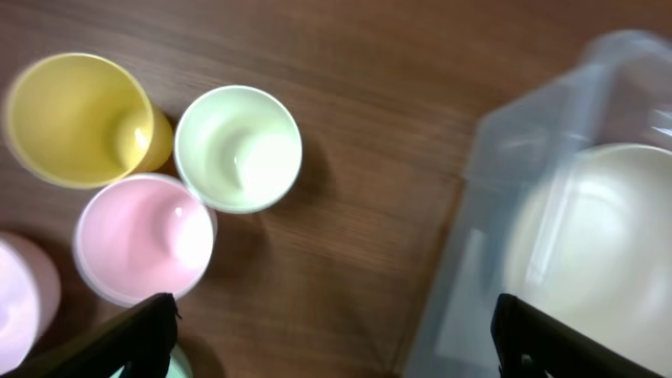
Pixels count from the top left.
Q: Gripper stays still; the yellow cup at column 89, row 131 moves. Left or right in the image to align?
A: right
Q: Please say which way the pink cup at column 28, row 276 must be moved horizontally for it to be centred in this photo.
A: right
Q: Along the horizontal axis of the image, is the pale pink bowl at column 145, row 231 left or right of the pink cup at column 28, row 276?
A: right
